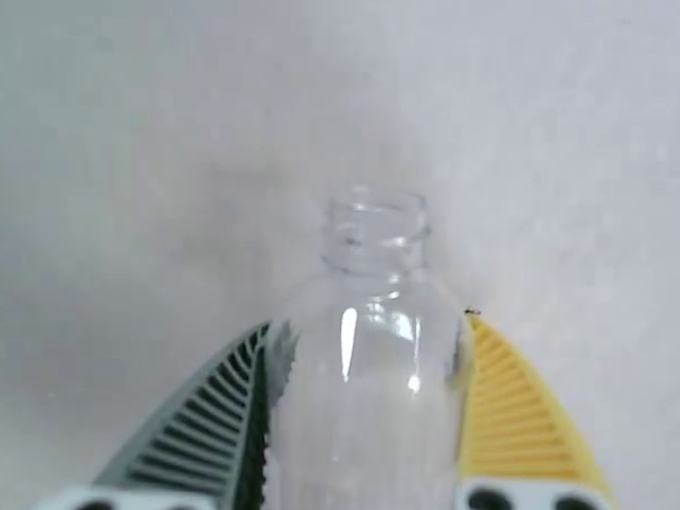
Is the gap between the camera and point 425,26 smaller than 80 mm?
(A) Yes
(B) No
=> (B)
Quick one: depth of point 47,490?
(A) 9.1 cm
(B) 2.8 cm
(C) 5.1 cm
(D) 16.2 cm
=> (D)
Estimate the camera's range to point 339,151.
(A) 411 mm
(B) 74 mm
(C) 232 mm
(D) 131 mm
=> (D)
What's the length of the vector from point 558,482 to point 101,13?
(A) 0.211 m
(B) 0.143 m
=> (B)
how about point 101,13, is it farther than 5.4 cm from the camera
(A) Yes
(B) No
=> (A)
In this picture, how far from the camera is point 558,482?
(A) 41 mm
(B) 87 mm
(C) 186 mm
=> (B)
